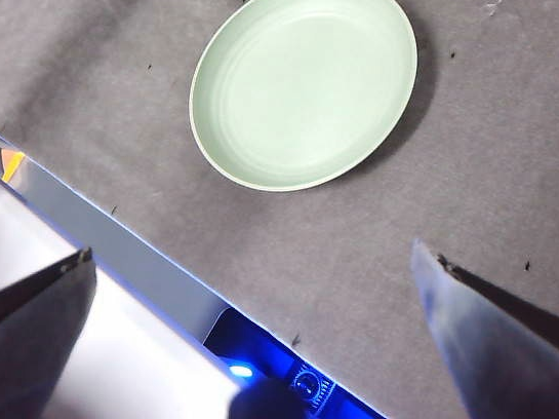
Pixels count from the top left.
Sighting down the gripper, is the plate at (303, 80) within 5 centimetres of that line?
Yes
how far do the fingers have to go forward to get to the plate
Around 28.7 centimetres
